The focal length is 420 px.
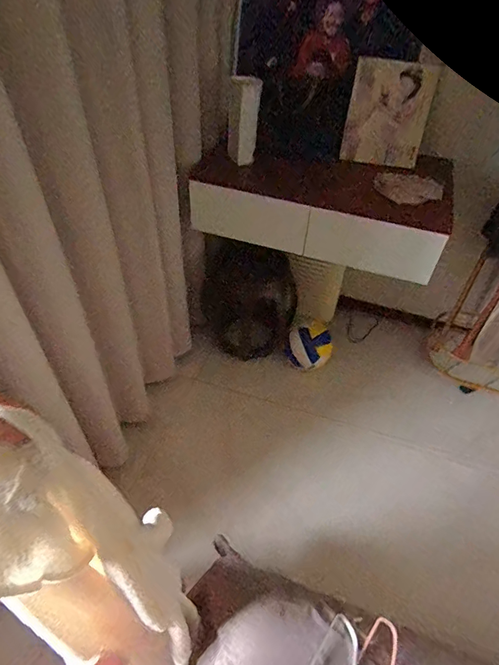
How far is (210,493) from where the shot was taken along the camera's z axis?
1.746m

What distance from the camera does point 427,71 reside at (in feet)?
4.149

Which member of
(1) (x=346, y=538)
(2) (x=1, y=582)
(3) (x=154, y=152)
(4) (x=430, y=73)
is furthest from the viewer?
(1) (x=346, y=538)

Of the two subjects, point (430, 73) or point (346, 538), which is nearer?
point (430, 73)

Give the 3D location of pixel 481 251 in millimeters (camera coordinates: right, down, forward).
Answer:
(815, -285, 1463)

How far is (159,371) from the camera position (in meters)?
1.603

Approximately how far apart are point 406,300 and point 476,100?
73.1 cm

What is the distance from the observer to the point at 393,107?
132.9 cm

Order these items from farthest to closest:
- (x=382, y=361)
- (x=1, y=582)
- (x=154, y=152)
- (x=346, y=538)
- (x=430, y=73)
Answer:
(x=382, y=361), (x=346, y=538), (x=430, y=73), (x=154, y=152), (x=1, y=582)

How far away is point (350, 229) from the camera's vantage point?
1.440 metres

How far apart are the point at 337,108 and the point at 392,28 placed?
0.246 metres

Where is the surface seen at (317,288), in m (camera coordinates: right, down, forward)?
(0.274, -0.177, 1.688)

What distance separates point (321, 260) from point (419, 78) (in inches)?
25.18

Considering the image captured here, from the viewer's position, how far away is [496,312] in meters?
1.338

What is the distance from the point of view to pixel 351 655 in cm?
63.5

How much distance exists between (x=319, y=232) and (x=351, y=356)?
0.591 meters

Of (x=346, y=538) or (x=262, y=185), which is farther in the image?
(x=346, y=538)

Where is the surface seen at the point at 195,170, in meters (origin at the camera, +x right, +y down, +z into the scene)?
(-0.177, -0.530, 1.361)

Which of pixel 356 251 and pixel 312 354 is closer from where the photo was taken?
pixel 356 251

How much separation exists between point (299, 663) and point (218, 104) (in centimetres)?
133.0

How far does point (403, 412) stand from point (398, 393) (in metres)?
0.081

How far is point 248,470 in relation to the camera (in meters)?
1.756

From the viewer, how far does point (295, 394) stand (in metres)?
1.760
